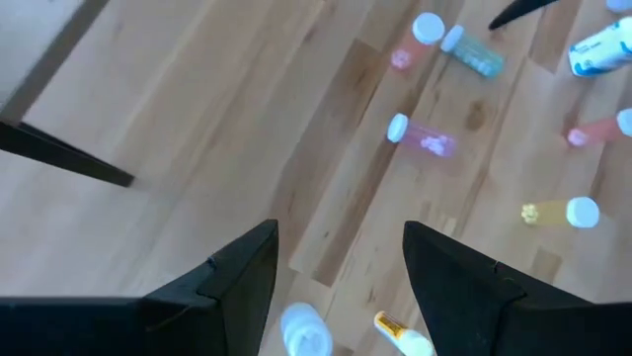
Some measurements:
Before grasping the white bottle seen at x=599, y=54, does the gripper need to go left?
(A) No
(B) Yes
(A)
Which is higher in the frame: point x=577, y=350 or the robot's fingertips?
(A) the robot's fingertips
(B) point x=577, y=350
(A)
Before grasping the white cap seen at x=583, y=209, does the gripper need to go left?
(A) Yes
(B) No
(B)
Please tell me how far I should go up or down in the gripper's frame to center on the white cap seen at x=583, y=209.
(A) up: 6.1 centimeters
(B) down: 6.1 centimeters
(B)
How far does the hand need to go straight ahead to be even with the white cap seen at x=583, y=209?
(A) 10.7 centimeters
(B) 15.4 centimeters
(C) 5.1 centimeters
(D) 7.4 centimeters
(B)
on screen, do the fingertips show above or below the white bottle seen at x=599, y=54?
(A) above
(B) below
(B)
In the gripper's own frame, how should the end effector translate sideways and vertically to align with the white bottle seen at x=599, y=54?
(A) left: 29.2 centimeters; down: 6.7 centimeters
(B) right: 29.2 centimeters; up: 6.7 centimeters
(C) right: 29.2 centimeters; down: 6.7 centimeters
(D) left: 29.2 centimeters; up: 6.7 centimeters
(B)
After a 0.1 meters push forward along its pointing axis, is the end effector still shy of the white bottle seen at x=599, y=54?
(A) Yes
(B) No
(A)
